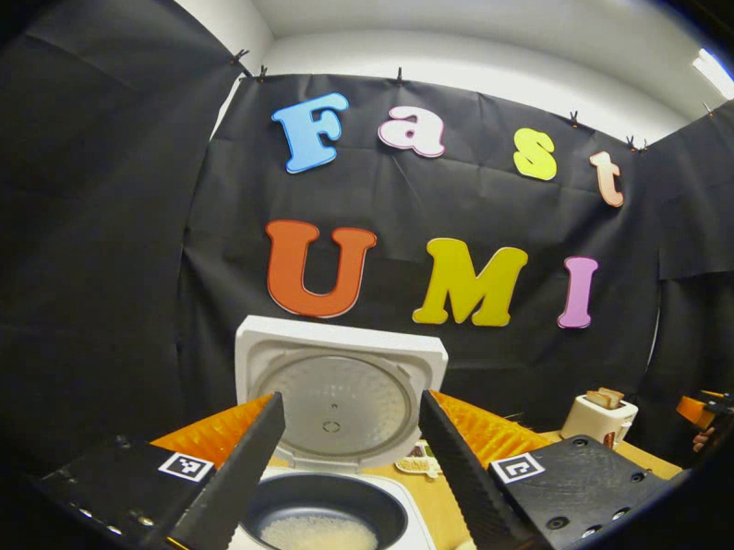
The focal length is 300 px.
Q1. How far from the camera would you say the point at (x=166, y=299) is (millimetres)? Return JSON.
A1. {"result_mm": 721}

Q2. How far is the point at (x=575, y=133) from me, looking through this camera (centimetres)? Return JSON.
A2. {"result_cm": 85.3}

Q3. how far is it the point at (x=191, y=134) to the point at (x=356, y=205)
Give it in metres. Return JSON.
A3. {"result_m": 0.595}

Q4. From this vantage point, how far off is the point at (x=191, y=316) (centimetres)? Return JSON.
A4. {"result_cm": 79.2}

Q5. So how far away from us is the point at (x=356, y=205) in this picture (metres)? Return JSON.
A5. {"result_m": 0.836}

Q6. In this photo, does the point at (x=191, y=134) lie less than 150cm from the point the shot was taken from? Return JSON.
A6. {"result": true}

